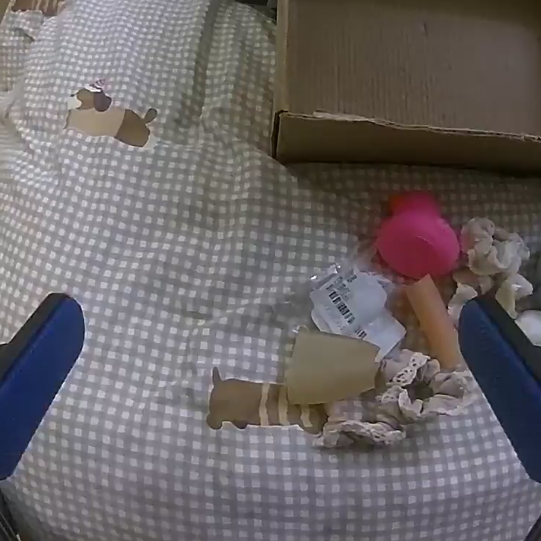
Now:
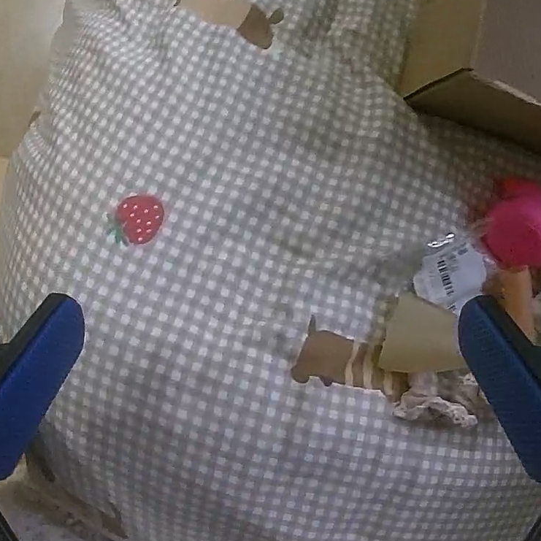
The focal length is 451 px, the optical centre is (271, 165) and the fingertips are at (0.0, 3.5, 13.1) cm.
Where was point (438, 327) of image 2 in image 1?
[346, 355]
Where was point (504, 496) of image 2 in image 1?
[474, 504]
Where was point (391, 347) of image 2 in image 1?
[296, 382]
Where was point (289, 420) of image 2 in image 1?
[213, 465]
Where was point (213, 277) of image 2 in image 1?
[126, 351]
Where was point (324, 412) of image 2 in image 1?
[244, 452]
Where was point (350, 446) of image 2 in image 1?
[279, 481]
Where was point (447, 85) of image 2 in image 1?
[284, 133]
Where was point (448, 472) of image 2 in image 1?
[395, 491]
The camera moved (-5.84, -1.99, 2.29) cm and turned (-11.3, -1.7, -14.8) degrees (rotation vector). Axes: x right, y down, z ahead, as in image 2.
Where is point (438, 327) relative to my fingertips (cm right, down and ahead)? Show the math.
In image 1: (346, 355)
Lens distortion: too large to triangulate
Depth by eye ≈ 19.6 cm
Right of the camera ≈ 8.1 cm
Down from the camera ≈ 7.8 cm
Offset = (right, down, depth) - fingertips = (8.1, 7.8, 19.6) - (0.0, 3.5, 13.1) = (8.1, 4.3, 6.5) cm
Between the fingers? no
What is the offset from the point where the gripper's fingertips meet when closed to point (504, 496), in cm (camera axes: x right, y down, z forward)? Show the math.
In image 1: (474, 504)
Lens distortion: too large to triangulate
Depth by eye ≈ 16.7 cm
Right of the camera ≈ 12.4 cm
Down from the camera ≈ 17.6 cm
Offset = (right, down, depth) - fingertips = (12.4, 17.6, 16.7) - (0.0, 3.5, 13.1) = (12.4, 14.1, 3.6) cm
Between the fingers? no
